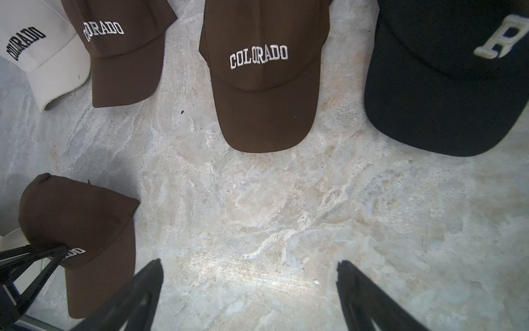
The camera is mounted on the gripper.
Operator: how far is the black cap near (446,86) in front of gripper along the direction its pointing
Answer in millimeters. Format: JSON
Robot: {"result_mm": 167}
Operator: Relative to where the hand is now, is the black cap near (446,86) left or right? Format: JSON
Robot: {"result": "right"}
